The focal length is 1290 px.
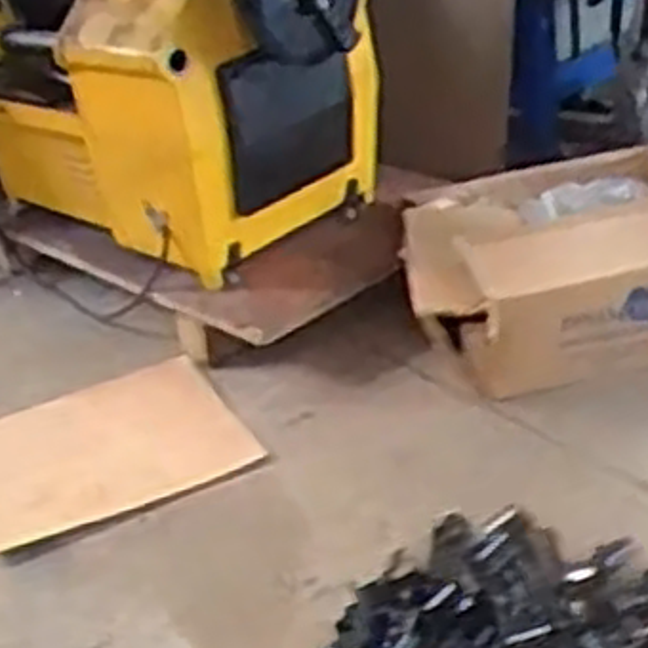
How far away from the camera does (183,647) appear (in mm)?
1147

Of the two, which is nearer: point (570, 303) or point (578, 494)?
point (578, 494)

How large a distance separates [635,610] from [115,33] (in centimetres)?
83.5

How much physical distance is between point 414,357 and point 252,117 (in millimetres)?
342

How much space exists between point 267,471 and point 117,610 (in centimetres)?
23.4

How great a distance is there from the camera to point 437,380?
1.422 metres

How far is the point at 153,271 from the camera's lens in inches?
63.66

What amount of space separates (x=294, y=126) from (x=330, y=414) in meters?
0.366

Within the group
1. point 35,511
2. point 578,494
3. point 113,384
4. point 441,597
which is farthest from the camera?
point 113,384

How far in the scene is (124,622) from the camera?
1181mm

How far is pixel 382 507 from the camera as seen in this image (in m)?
1.275

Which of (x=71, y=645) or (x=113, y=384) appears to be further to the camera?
(x=113, y=384)

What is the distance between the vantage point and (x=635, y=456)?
127.4 centimetres

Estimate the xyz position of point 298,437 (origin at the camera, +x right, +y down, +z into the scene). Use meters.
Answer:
(-0.028, 0.122, 1.389)

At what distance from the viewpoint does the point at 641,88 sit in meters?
1.792

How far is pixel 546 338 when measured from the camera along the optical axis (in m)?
1.378

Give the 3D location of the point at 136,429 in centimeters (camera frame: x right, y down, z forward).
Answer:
(-20.8, 11.7, 142.6)

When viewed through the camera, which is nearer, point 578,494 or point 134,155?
point 578,494

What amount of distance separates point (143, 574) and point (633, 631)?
0.469 metres

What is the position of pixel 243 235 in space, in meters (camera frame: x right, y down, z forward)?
(-0.099, -0.108, 1.573)

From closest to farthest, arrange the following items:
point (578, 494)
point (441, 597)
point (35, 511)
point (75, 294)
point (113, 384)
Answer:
point (441, 597), point (578, 494), point (35, 511), point (113, 384), point (75, 294)

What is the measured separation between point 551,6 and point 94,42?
2.621 feet

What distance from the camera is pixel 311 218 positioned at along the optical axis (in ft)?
5.549
